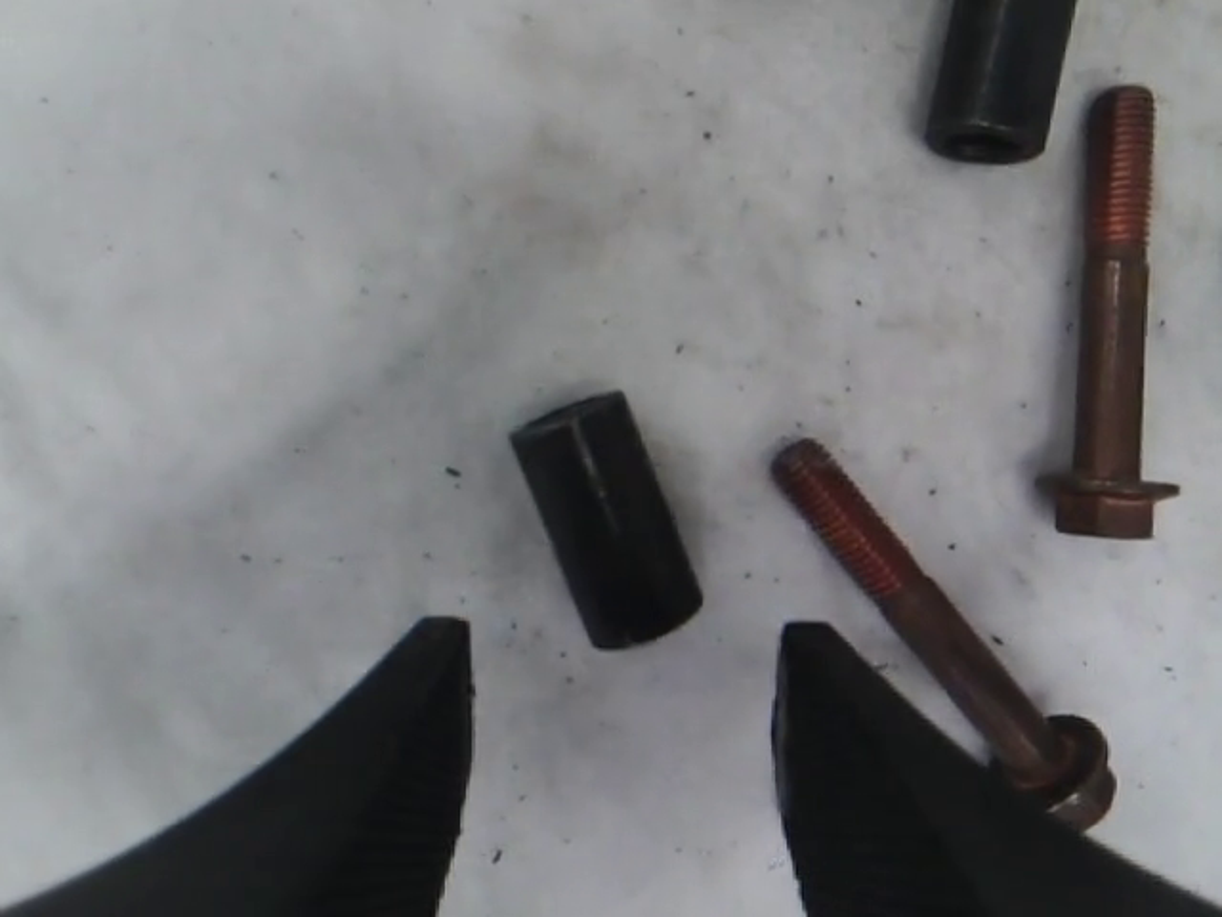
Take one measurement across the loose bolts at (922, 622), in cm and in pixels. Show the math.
Physical size ~ 7.2 cm
Edges: (772, 469), (1106, 811)
Size in pixels = sqrt((1106 - 772)**2 + (811 - 469)**2) = 478 px
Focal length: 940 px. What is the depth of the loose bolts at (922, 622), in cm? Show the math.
Depth = focal length * physical size / size in pixels = 940 * 7.2 / 478 = 14.2 cm
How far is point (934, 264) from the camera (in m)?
0.15
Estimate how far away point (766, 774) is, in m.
0.15
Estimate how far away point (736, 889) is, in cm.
15.0
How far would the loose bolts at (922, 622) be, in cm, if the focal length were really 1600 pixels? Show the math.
Depth = focal length * physical size / size in pixels = 1600 * 7.2 / 478 = 24.1 cm
